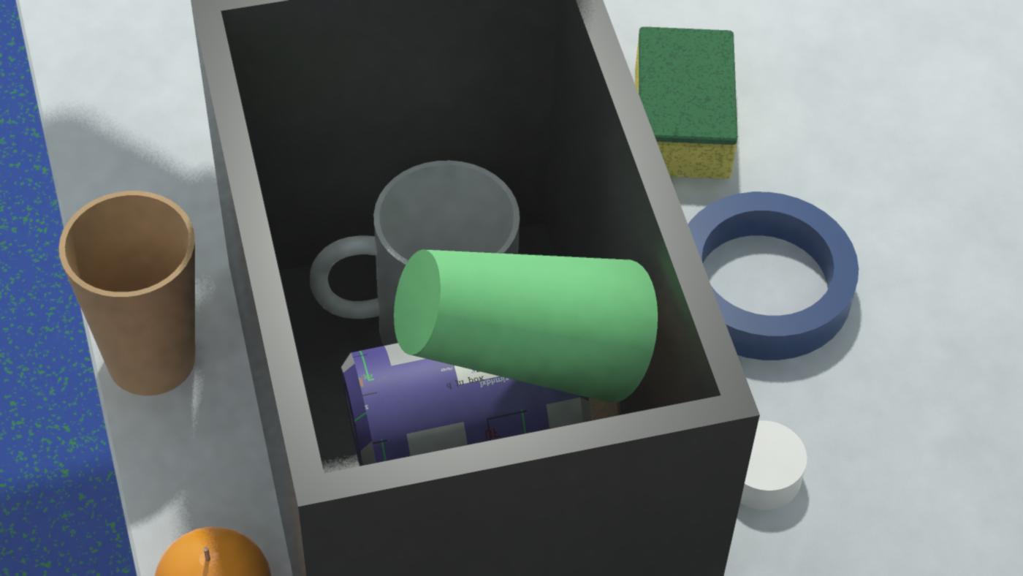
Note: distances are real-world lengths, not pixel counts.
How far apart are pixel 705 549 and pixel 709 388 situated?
0.334 feet

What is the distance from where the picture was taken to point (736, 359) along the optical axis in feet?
2.902

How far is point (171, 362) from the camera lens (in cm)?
110.7

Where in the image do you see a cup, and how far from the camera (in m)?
(131, 260), 1.112 m

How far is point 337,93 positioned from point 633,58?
0.280 meters

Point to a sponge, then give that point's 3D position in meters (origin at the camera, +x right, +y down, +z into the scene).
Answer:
[690, 98], at (0.107, -0.114, 1.219)

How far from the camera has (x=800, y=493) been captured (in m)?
1.101

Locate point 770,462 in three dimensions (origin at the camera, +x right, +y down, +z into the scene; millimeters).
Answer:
(139, 93, 1088)

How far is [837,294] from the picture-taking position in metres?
1.151

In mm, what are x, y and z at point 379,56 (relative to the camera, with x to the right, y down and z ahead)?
(-69, -120, 1056)

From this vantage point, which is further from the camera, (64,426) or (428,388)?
(64,426)

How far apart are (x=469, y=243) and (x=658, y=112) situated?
149 mm

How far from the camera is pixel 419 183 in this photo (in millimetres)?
1107

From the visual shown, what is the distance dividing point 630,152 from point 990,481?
0.307 metres

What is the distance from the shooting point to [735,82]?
48.36 inches

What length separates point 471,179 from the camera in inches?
43.56

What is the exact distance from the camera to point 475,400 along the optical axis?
97.5cm

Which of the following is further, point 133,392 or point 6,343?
point 6,343

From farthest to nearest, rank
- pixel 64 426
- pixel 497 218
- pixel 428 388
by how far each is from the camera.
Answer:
pixel 64 426, pixel 497 218, pixel 428 388
